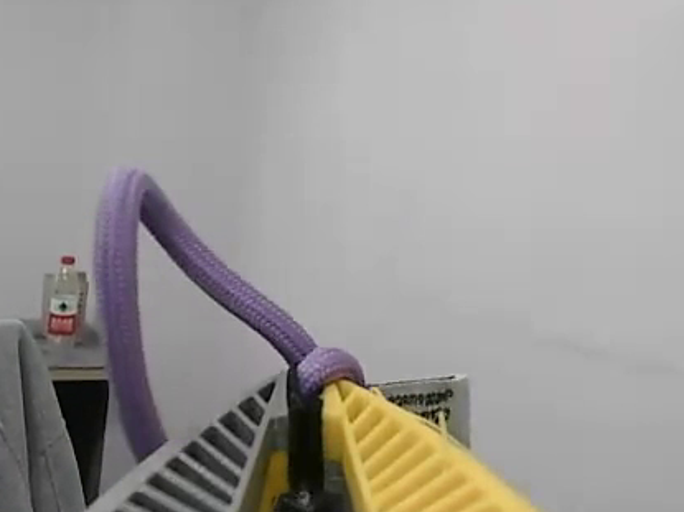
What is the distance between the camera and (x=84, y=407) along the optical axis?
72.60 inches

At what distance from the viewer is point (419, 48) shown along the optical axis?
3.844ft

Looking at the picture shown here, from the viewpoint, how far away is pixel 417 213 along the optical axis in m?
1.151

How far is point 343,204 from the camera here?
4.340 ft

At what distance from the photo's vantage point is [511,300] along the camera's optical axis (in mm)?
978

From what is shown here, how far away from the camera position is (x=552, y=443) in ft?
2.983

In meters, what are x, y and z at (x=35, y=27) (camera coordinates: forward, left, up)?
(1.954, 0.781, 0.585)

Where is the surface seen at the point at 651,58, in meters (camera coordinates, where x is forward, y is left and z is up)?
(0.830, -0.350, 0.223)

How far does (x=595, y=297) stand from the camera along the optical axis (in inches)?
34.21

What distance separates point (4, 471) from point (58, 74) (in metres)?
1.548

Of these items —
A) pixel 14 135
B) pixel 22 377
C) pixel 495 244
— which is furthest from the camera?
pixel 14 135

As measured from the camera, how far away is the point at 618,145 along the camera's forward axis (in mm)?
857

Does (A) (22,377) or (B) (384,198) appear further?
(B) (384,198)

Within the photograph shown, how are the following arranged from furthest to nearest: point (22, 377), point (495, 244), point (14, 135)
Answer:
1. point (14, 135)
2. point (495, 244)
3. point (22, 377)

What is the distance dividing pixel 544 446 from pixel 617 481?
0.108 m

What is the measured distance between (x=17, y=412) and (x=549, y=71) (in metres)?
0.726

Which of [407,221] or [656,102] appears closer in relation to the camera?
[656,102]

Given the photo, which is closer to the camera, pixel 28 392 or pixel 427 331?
pixel 28 392

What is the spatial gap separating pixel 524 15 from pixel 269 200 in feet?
2.303

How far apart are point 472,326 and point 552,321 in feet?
0.474

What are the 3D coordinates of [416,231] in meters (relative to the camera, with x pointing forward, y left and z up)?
(1.153, -0.115, 0.038)

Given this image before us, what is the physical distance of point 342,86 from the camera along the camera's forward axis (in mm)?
1342

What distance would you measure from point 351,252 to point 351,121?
23.3 cm
